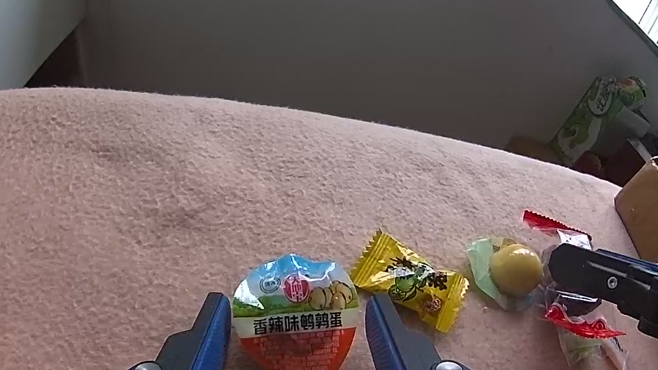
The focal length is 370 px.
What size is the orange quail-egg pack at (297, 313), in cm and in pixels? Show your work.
Real size ≈ 4.3 cm
Edge pixels: (251, 271), (345, 358)
Apparent size = √((345 − 251)² + (358 − 271)²) = 128 px
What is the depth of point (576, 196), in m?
0.230
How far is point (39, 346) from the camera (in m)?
0.098
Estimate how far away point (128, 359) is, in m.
0.106
